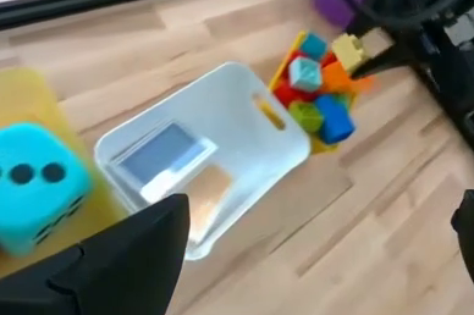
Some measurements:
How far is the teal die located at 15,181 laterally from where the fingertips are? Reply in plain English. Taken left-right from the claw, the teal die located at 15,181 is located 21.6 cm left.
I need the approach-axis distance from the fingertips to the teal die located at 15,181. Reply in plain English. Looking down the gripper's axis, the fingertips are behind the teal die located at 15,181 by 17.0 cm.
